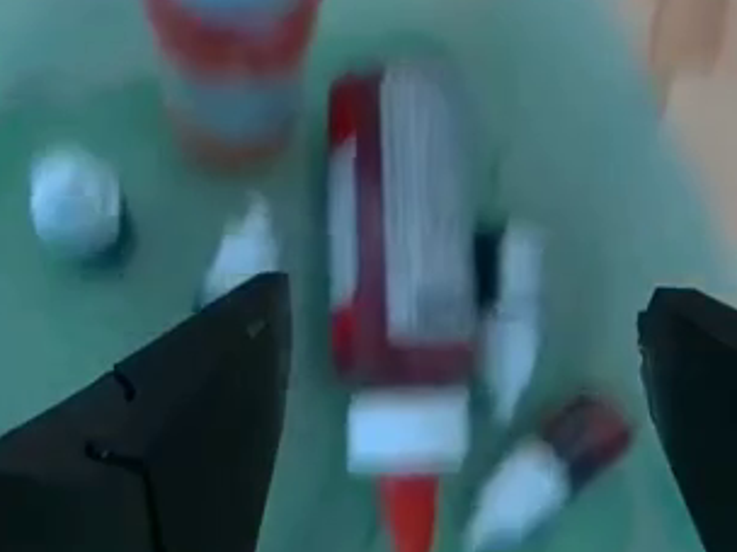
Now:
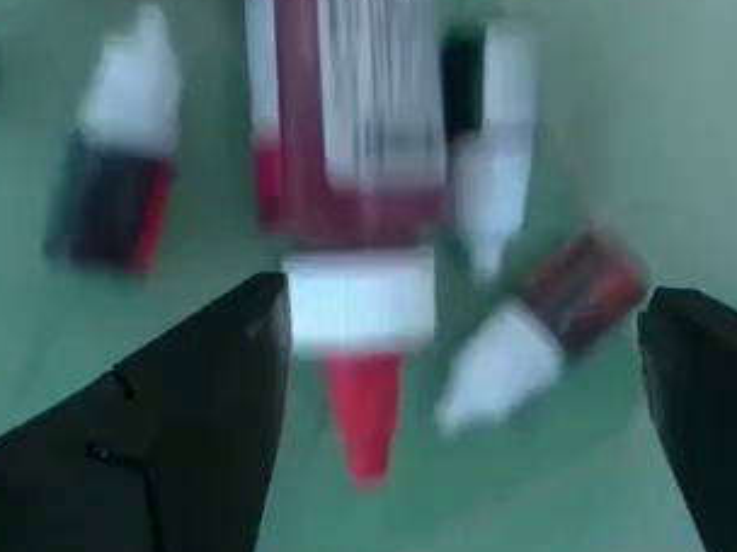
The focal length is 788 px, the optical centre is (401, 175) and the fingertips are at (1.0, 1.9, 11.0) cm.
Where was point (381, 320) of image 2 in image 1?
[424, 445]
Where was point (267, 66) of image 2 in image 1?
[346, 250]
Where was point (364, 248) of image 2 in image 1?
[413, 386]
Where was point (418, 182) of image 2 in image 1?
[454, 339]
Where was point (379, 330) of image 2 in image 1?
[421, 452]
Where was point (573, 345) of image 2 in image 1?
[576, 477]
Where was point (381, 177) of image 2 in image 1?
[427, 334]
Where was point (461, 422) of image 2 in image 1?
[488, 537]
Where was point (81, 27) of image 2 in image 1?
[207, 219]
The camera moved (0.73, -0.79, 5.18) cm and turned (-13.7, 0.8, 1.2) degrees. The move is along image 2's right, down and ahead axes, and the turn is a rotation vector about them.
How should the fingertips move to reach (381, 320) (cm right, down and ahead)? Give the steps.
In image 1: (424, 445)
Lens distortion: small
With the camera's turn undone = (424, 445) rotated by (13.7, -0.8, -1.2) degrees = (416, 246)
Disparity in y = 246 - 320 = -74 px
Pixels from centre = 246 - 175 = 71 px
Depth = (focal length * move down - pixels from centre * move ahead) / disparity = (788 * (-0.79) - 71 * 5.18) / (-74) = (-622.52 - 367.78) / (-74) = -990.3 / (-74) = 13.4 cm
Right of the camera = (x - centre x) * depth / focal length = (381 - 401) * 13.4 / 788 = -0.3 cm
Down from the camera = (y - centre y) * depth / focal length = (320 - 175) * 13.4 / 788 = 2.5 cm
From the fingertips = (right, down, depth) - fingertips = (-0.3, 2.5, 13.4) - (1.0, 1.9, 11.0) = (-1.3, 0.6, 2.4) cm
Between the fingers? no
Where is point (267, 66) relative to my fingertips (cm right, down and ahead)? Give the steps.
In image 1: (346, 250)
Lens distortion: small
With the camera's turn undone = (346, 250) rotated by (13.7, -0.8, -1.2) degrees = (334, 62)
Disparity in x = 334 - 267 = 67 px
Pixels from centre = 334 - 401 = -67 px
Depth = (focal length * move right - pixels from centre * move ahead) / disparity = (788 * 0.73 - (-67) * 5.18) / 67 = (575.24 - (-347.06)) / 67 = 922.3 / 67 = 13.8 cm
Right of the camera = (x - centre x) * depth / focal length = (267 - 401) * 13.8 / 788 = -2.3 cm
Down from the camera = (y - centre y) * depth / focal length = (66 - 175) * 13.8 / 788 = -1.9 cm
From the fingertips = (right, down, depth) - fingertips = (-2.3, -1.9, 13.8) - (1.0, 1.9, 11.0) = (-3.3, -3.8, 2.8) cm
Between the fingers? no
